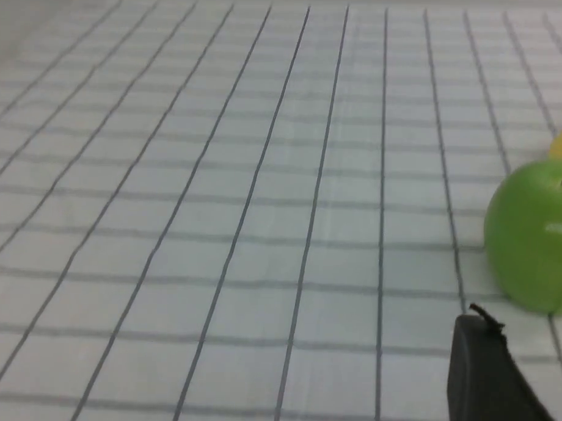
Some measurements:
Which is the far one, the spot at (223,107) or the spot at (32,392)?

The spot at (223,107).

Depth to the spot at (514,183), please.

11.2 in.

Camera-to-spot at (200,138) range?

17.8 in.

Find the depth of the spot at (422,374).

10.8 in.

